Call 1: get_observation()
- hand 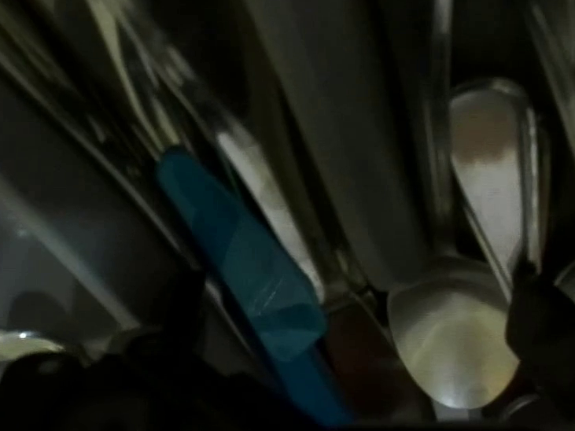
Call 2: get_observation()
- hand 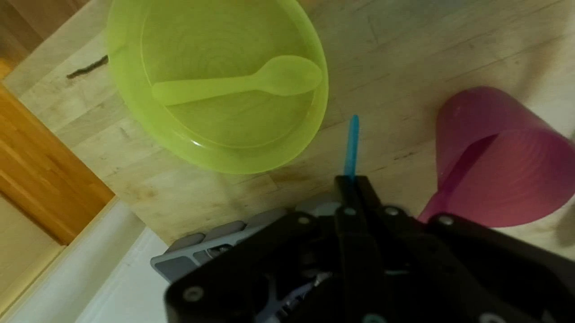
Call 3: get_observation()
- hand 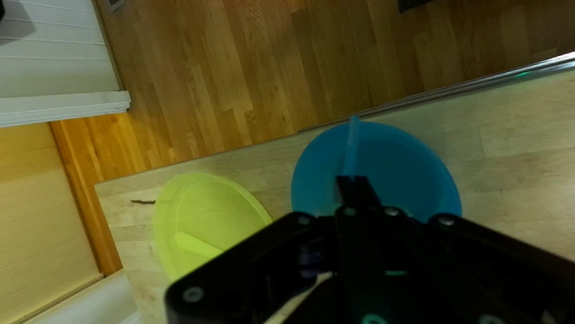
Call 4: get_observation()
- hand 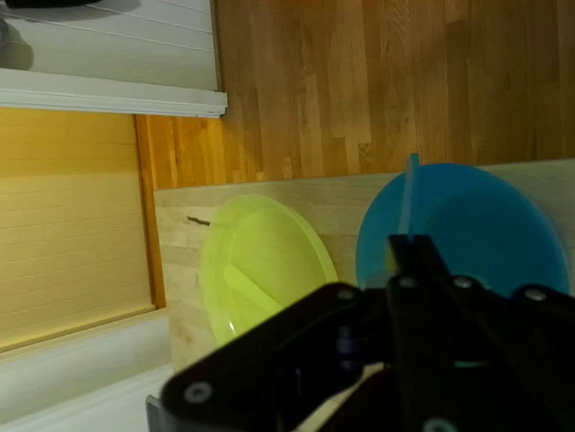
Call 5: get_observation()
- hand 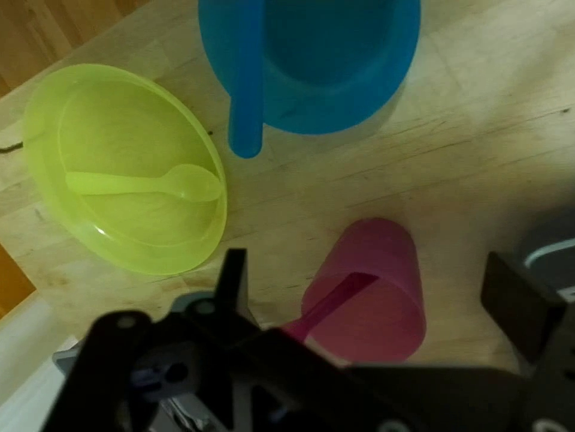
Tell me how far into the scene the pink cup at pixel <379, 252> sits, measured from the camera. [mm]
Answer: 272 mm
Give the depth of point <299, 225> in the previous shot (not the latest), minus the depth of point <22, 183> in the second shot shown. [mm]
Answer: -1597 mm
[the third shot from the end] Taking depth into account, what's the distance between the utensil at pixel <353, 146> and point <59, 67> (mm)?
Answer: 1928 mm
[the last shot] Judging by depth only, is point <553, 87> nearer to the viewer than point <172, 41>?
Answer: yes
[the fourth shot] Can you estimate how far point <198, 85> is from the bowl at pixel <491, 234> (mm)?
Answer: 1920 mm
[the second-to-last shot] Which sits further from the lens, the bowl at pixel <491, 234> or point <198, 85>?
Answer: point <198, 85>
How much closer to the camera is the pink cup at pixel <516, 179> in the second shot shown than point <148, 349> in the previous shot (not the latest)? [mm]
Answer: 1562 mm
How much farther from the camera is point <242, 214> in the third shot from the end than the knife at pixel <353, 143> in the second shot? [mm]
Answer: 172 mm
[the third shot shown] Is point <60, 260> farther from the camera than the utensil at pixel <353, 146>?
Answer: yes
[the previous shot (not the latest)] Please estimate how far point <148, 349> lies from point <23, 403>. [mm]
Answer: 420 mm
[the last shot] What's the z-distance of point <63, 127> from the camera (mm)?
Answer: 369 mm
